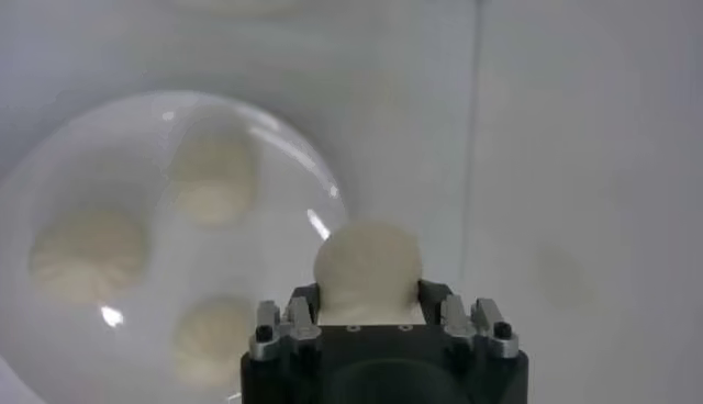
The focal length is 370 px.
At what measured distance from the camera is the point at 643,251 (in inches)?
12.30

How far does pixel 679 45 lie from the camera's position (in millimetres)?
305

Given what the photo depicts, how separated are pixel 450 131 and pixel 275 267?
0.29 metres

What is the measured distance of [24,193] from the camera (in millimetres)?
290

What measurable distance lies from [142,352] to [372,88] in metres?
0.37

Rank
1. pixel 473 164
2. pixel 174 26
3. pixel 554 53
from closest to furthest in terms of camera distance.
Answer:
pixel 174 26 < pixel 554 53 < pixel 473 164

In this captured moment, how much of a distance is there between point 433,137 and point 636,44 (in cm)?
22.2

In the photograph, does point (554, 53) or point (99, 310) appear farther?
point (554, 53)

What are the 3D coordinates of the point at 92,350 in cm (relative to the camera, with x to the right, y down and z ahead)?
(-23.6, 13.0, 32.4)

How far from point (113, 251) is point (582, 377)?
0.45 m

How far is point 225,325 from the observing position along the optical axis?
37.0cm

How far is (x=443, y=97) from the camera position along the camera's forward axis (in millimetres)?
482

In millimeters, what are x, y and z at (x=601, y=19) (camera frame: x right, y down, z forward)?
(249, -189, 365)

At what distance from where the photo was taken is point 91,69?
0.32m

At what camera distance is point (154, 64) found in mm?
344

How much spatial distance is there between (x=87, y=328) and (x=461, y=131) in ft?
1.55

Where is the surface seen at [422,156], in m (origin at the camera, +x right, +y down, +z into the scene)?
(0.087, -0.065, 0.472)

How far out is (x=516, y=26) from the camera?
45.8cm

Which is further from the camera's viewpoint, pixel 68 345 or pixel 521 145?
pixel 521 145

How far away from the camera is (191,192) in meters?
0.35

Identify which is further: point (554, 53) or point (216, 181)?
point (554, 53)

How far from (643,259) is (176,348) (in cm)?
43.5

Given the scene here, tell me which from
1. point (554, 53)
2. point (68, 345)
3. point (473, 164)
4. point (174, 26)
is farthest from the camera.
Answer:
point (473, 164)
